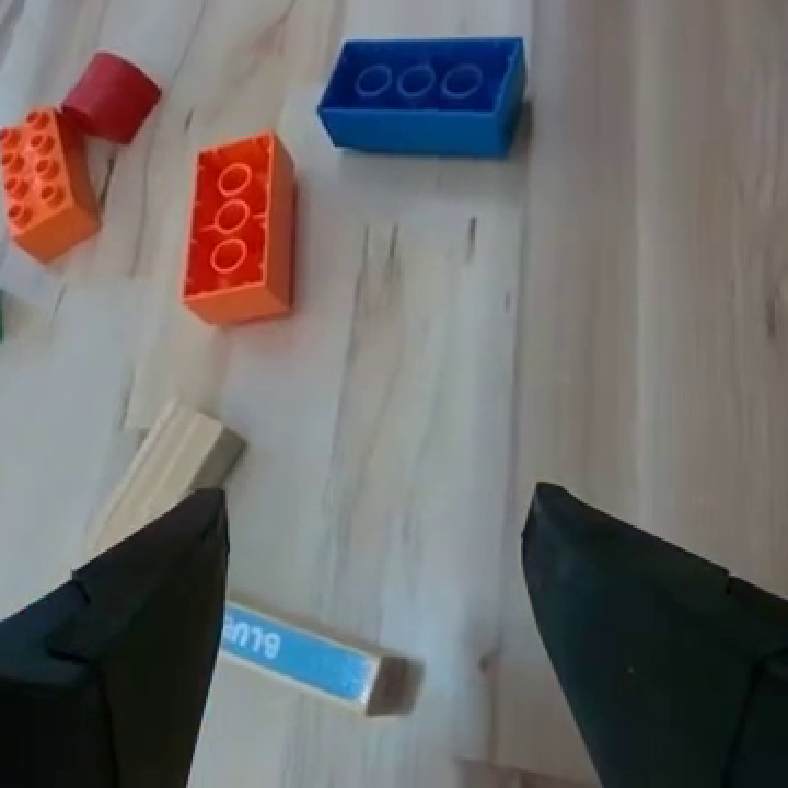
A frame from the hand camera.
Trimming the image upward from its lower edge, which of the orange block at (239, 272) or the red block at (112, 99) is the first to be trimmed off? the orange block
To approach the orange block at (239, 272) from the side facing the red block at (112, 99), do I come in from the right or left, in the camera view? left
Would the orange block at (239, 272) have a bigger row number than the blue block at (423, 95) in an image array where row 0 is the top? yes
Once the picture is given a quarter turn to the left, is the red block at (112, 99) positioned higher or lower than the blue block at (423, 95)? lower
